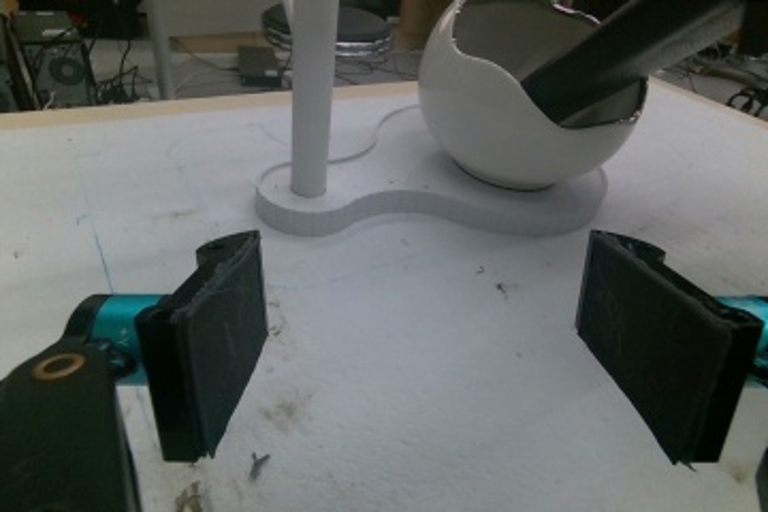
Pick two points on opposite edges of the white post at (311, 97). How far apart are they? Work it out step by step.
Actual size ~ 2.0 cm
Endpoints: (292, 97), (332, 99)
Apparent size = sqrt((332 - 292)**2 + (99 - 97)**2) = 40 px
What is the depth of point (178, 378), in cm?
7.1
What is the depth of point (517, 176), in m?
0.27
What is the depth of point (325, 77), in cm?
22.4
